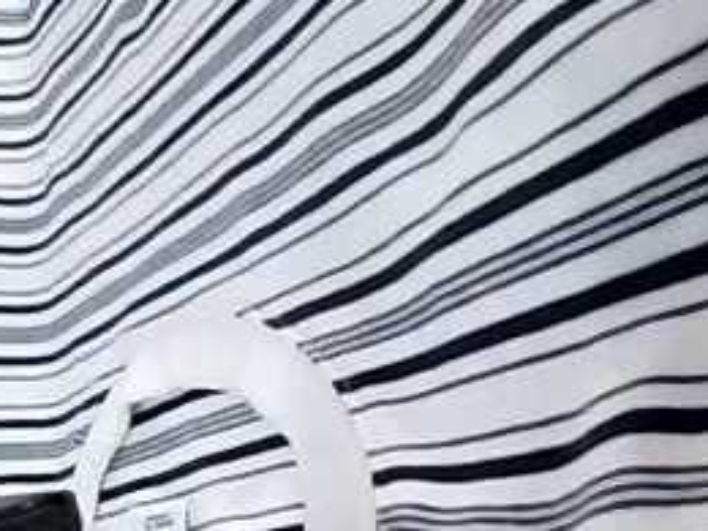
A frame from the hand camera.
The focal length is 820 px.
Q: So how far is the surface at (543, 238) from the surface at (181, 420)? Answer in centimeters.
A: Approx. 10.8 cm
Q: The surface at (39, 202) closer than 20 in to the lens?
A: Yes
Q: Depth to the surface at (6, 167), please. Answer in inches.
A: Approx. 11.4 in
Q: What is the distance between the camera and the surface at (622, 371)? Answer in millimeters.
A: Approx. 111 mm
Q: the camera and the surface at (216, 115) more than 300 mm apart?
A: No
